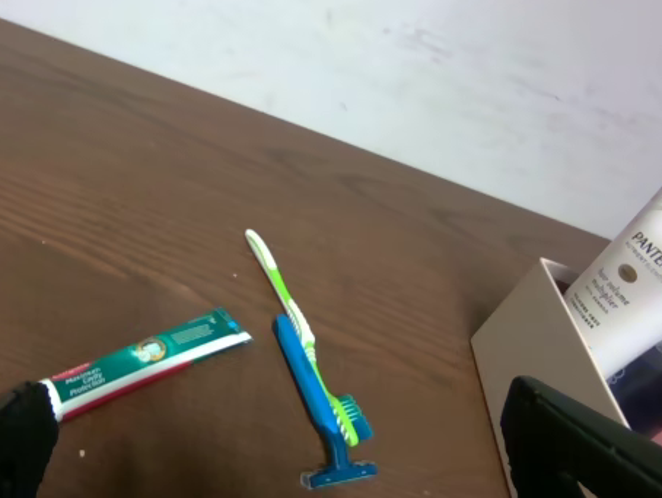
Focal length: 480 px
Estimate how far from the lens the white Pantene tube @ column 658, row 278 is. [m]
Approximately 0.249 m
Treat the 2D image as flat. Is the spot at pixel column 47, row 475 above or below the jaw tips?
Below
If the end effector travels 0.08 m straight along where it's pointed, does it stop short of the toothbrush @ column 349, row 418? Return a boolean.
True
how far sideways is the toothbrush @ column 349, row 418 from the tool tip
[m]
0.047 m to the right
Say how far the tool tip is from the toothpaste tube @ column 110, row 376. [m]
Approximately 0.169 m
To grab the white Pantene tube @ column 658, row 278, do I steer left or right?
Right
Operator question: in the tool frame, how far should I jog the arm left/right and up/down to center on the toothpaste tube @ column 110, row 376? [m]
0.080 m to the left, 0.097 m down
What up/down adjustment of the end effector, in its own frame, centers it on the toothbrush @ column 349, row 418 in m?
0.143 m down
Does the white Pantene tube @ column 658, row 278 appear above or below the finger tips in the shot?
Above
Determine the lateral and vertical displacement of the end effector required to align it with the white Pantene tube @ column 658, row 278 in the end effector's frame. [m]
0.208 m to the right, 0.057 m down
